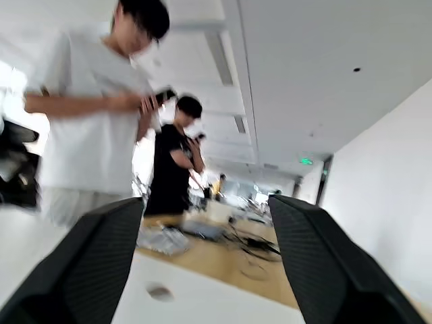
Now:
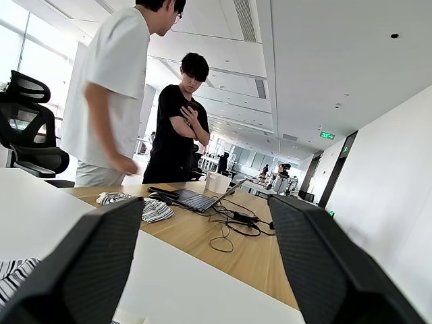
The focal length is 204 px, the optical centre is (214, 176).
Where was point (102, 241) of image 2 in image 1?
on the gripper
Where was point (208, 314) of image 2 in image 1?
out of view
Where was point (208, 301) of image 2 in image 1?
out of view
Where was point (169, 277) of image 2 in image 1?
[224, 312]
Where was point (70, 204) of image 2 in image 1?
hidden
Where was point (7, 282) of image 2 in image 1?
out of view
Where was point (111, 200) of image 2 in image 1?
hidden
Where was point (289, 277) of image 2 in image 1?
on the gripper
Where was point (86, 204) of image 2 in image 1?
hidden
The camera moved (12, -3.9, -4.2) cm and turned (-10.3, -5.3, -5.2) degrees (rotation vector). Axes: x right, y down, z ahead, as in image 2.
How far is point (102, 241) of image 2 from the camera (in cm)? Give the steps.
Same point in image 1: it moves with the camera, so can't triangulate
Estimated depth ≈ 6.5 cm
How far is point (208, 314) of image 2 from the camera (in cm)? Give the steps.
Same point in image 1: out of view, so can't triangulate
Estimated depth ≈ 34.8 cm
